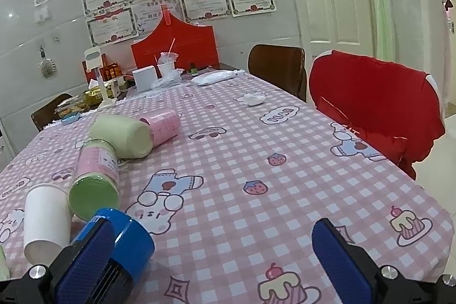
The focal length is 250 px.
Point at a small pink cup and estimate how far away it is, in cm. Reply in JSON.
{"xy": [164, 122], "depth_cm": 43.6}
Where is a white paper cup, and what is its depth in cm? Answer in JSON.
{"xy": [48, 214], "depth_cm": 22.7}
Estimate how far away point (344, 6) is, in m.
1.694
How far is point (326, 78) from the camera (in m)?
0.647
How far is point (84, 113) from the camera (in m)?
0.856
